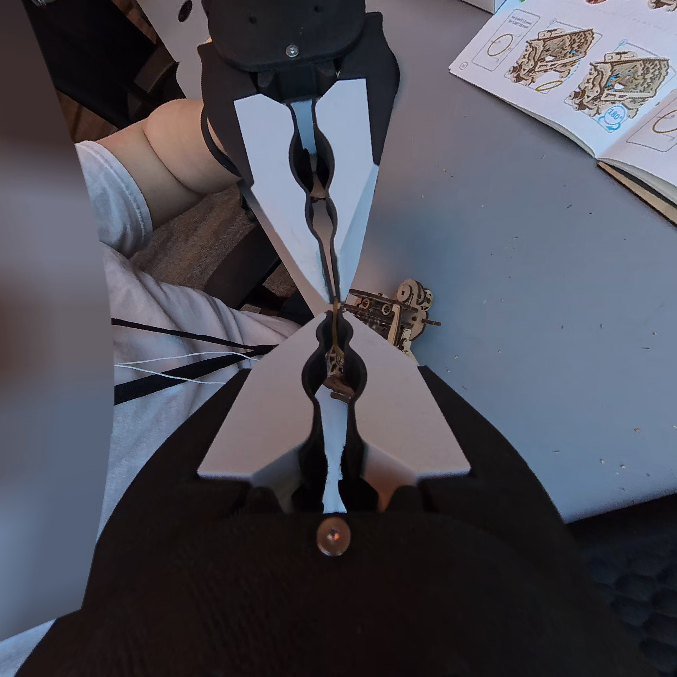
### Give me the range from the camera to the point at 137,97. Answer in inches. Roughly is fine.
29

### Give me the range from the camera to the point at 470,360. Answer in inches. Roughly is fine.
9

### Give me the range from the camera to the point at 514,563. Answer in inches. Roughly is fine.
2

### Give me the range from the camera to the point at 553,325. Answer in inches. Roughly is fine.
8

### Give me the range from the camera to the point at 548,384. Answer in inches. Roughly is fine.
8

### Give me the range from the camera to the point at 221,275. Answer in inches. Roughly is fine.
21

